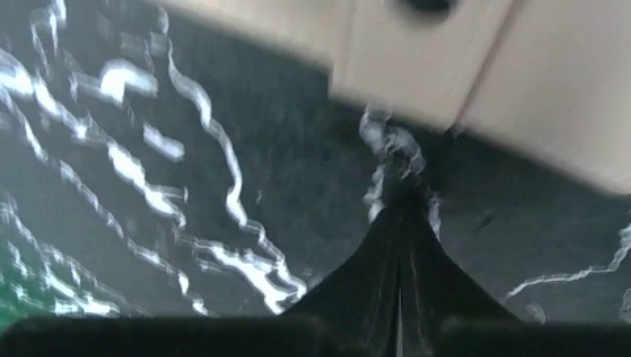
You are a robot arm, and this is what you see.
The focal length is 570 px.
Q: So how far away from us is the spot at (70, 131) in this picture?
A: 16.4cm.
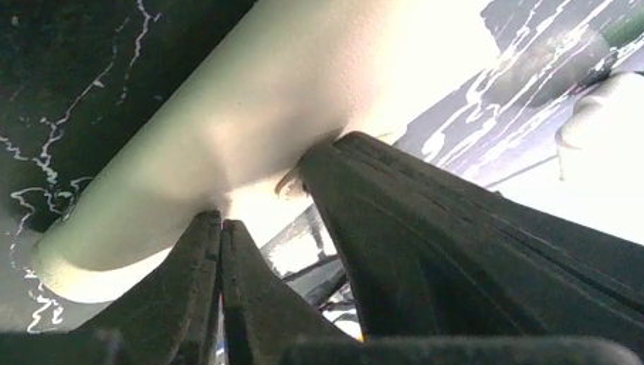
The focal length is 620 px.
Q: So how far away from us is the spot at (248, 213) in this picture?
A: 15.3cm.
